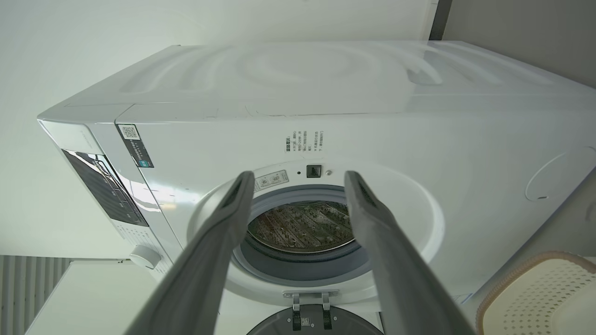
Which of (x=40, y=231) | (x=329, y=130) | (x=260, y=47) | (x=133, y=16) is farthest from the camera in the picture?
(x=40, y=231)

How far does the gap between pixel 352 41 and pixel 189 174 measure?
648 mm

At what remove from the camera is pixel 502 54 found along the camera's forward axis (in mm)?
535

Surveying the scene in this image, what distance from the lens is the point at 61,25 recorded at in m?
0.69

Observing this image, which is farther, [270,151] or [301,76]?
[301,76]

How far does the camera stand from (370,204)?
0.291 ft

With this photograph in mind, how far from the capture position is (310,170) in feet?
1.11

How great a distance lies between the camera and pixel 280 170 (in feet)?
1.11

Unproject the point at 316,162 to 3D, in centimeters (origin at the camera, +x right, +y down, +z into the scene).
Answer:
(2.9, -0.4, 32.8)

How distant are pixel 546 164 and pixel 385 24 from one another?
626 mm

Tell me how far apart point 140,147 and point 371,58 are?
47.5 cm

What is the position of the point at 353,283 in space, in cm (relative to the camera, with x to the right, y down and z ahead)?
(14.2, 29.2, 56.5)

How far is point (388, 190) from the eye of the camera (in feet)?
1.22

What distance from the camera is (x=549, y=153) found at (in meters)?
0.31

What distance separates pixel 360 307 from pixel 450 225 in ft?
1.17

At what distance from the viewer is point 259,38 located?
0.75 m

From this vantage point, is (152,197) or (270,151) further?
(152,197)

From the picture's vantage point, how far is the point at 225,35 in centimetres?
74.4

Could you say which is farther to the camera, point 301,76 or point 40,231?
point 40,231

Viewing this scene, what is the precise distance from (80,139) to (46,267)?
5.855 ft

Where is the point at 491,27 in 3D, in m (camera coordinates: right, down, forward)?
(0.497, -0.351, 0.558)

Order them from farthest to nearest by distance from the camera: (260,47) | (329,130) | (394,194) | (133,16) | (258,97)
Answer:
(133,16) > (260,47) > (394,194) > (258,97) > (329,130)

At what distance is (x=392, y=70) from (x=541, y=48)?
33.3 cm
